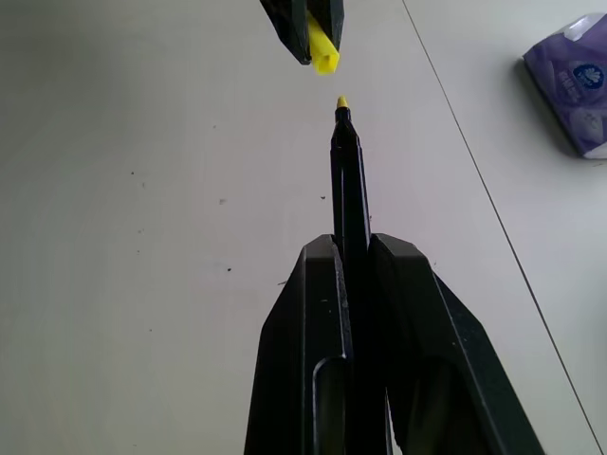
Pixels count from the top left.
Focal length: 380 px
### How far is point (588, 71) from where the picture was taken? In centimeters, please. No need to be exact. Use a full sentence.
The camera sees point (588, 71) at a depth of 30 centimeters.

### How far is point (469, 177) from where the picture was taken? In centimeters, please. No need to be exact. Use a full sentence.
The camera sees point (469, 177) at a depth of 27 centimeters.

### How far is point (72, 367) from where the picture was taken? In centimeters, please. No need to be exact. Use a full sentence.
The camera sees point (72, 367) at a depth of 17 centimeters.

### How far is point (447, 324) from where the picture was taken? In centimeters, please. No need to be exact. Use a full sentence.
The camera sees point (447, 324) at a depth of 6 centimeters.

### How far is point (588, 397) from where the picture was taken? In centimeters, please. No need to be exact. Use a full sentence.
The camera sees point (588, 397) at a depth of 22 centimeters.

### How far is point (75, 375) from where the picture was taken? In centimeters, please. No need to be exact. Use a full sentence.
The camera sees point (75, 375) at a depth of 17 centimeters.

